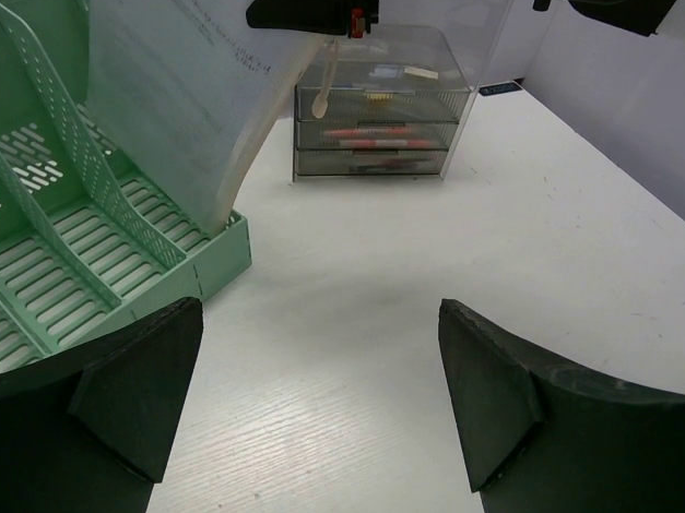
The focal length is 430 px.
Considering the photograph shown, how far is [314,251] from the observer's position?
597 millimetres

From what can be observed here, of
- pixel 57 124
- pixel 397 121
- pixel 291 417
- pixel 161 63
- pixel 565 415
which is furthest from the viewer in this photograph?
pixel 397 121

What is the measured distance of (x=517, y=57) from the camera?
939mm

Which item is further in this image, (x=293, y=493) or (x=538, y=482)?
(x=293, y=493)

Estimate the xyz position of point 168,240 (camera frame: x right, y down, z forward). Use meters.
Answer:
(-0.196, -0.018, 0.479)

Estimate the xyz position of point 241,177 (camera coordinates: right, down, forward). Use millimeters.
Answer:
(-103, -81, 438)

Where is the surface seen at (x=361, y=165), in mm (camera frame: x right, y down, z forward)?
(29, -144, 681)

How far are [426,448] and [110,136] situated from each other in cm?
53.3

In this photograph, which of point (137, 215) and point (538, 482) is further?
point (137, 215)

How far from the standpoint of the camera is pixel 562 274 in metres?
0.617

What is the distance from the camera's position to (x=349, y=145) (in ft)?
2.117

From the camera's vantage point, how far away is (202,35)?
14.20 inches

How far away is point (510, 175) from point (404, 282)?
314mm

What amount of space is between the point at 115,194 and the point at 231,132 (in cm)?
20.4

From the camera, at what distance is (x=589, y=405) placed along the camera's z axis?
0.201 ft

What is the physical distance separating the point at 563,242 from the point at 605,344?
169 millimetres

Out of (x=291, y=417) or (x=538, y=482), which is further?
(x=291, y=417)

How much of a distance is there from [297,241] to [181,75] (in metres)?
0.269

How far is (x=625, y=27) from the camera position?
26.3 centimetres

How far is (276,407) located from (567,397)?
0.430m

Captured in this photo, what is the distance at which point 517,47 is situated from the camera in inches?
36.09

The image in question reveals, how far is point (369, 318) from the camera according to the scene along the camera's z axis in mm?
540

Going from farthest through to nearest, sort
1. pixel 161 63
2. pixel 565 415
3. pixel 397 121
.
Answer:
1. pixel 397 121
2. pixel 161 63
3. pixel 565 415
